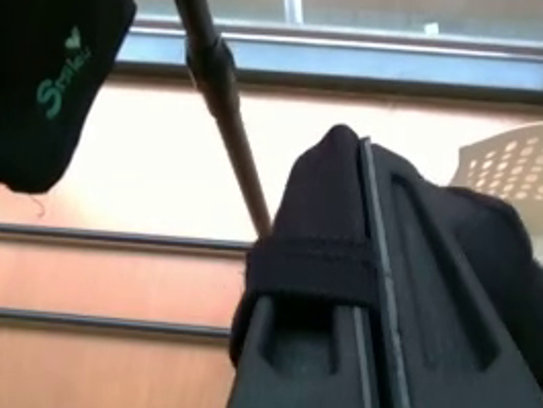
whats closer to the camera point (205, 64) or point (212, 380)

point (205, 64)

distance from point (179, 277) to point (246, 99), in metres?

0.40

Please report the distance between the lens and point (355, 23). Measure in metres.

1.34

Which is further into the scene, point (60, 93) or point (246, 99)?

point (246, 99)

